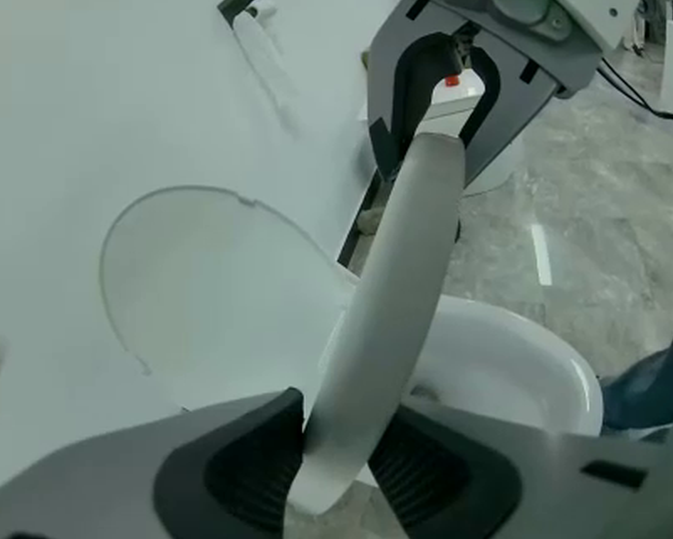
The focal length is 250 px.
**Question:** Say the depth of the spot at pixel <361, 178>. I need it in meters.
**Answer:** roughly 1.290m

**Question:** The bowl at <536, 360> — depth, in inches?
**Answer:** roughly 13.7in

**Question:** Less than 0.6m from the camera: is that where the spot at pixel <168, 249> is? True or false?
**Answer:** true

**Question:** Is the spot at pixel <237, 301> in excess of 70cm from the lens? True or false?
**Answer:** false

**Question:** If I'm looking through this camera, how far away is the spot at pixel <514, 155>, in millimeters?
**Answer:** roughly 983mm

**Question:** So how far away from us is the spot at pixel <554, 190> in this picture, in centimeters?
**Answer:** roughly 89.6cm

